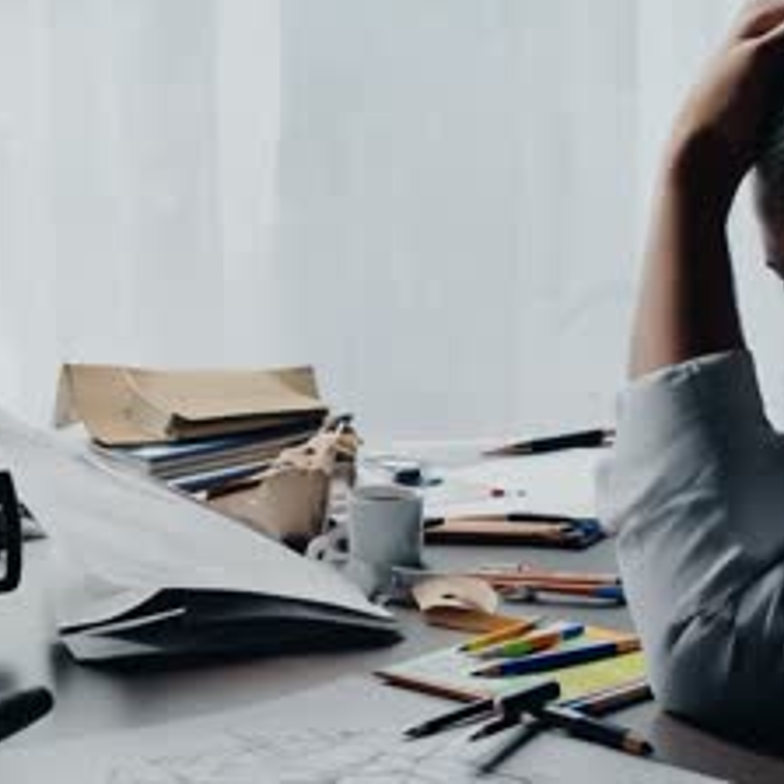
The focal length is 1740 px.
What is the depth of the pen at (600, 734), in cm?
90.3
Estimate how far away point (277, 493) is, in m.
1.340
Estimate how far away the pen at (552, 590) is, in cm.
120.0
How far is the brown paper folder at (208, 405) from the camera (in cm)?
159.2
